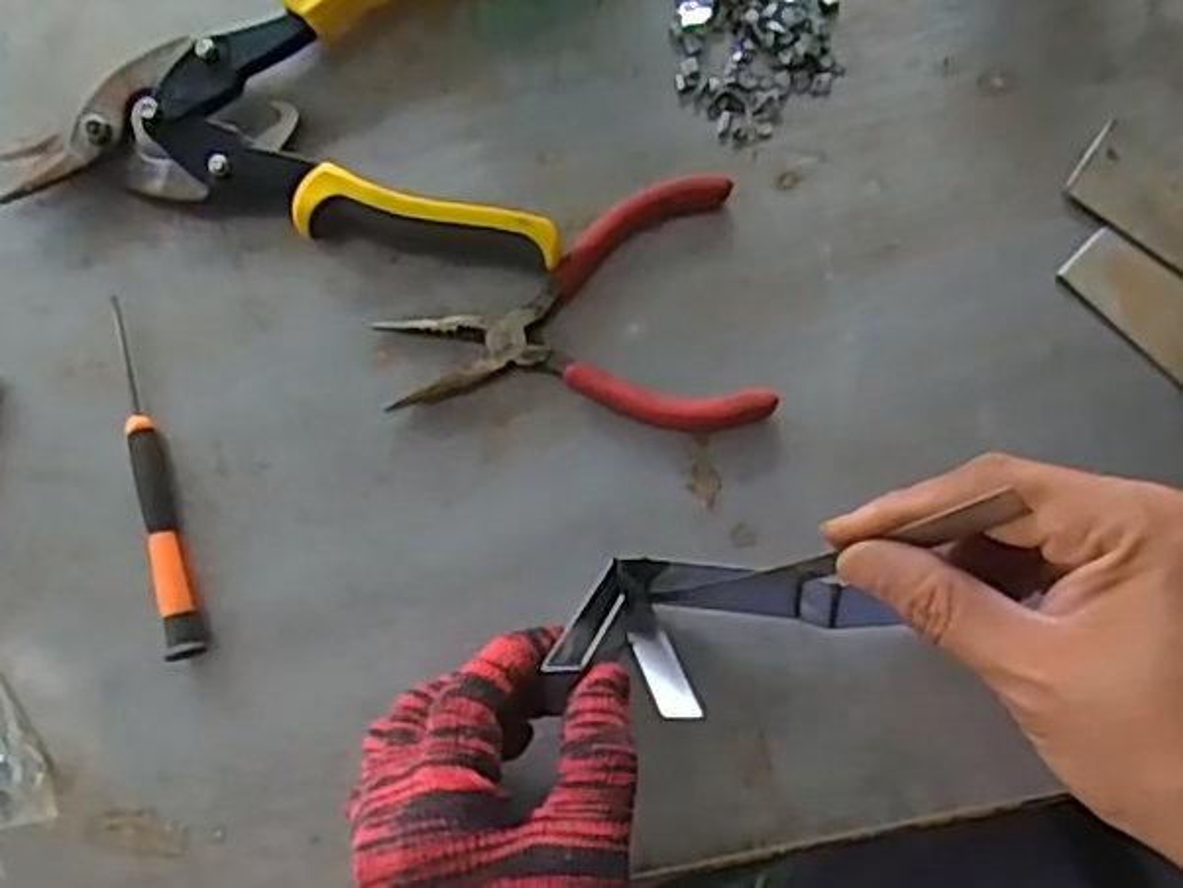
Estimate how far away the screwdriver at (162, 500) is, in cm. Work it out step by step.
Opposite edges: (117, 296), (181, 659)
Real span parallel to the image plane ≈ 14.5 cm
Apparent span = √((181 - 117)² + (659 - 296)²) = 369 px
Focal length ≈ 1140 px
Distance = focal length · real span / apparent span = 1140 · 14.5 / 369 = 44.8 cm
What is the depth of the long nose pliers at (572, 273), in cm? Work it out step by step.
Opposite edges: (386, 409), (732, 183)
Real span parallel to the image plane ≈ 16.3 cm
Apparent span = √((732 - 386)² + (409 - 183)²) = 413 px
Distance = focal length · real span / apparent span = 1140 · 16.3 / 413 = 45.0 cm
